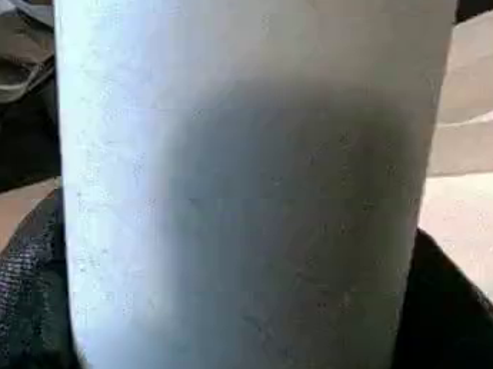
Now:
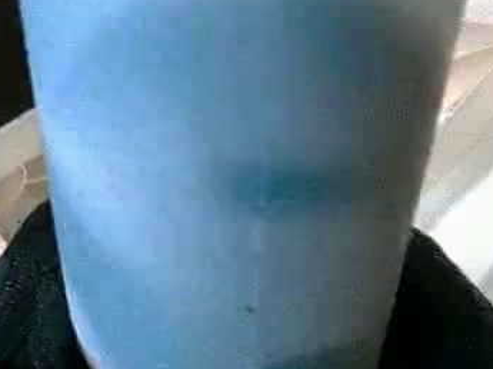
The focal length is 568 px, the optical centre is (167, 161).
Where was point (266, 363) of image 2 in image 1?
moved
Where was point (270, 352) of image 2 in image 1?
moved
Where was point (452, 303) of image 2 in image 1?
on the gripper
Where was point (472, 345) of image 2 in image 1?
on the gripper
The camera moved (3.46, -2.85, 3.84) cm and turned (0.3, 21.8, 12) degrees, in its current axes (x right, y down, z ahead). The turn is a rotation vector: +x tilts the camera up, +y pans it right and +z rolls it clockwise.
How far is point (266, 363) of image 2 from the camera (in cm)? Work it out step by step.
Match in image 1: it moved, so can't triangulate
Depth ≈ 6.3 cm
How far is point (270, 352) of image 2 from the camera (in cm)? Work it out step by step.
Match in image 1: it moved, so can't triangulate
Depth ≈ 6.2 cm
